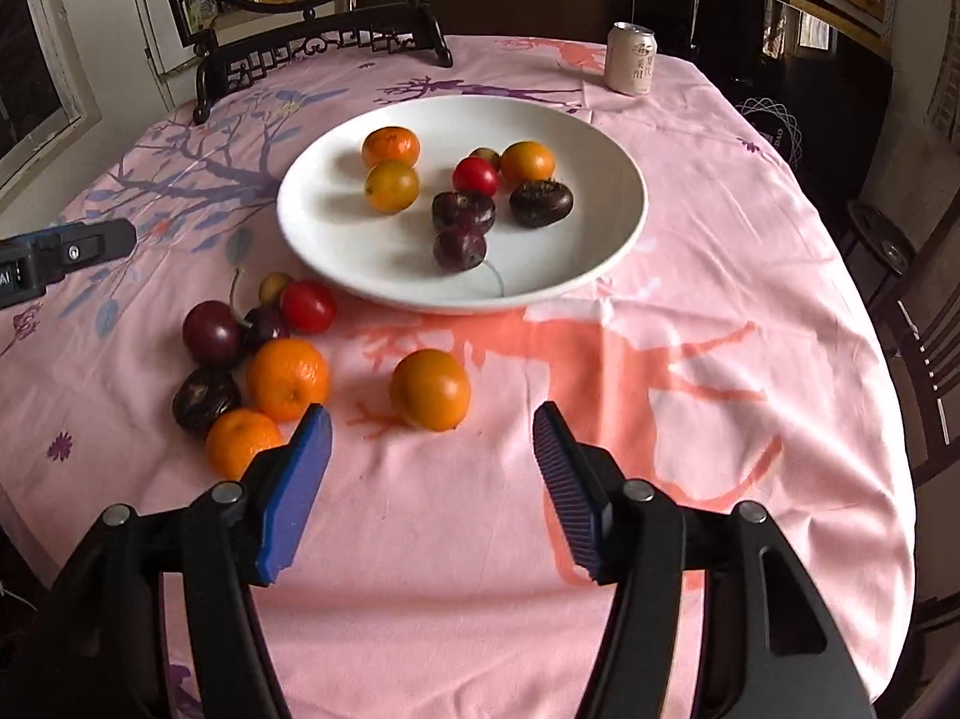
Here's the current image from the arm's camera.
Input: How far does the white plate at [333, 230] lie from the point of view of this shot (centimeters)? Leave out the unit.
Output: 27.3
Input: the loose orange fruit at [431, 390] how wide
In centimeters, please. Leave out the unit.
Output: 3.5
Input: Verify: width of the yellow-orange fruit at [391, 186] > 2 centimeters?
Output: Yes
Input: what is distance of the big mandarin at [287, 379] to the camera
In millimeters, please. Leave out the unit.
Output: 176
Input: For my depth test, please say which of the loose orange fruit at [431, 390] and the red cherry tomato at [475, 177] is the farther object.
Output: red cherry tomato
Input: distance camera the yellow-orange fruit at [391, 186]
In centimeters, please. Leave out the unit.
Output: 26.8
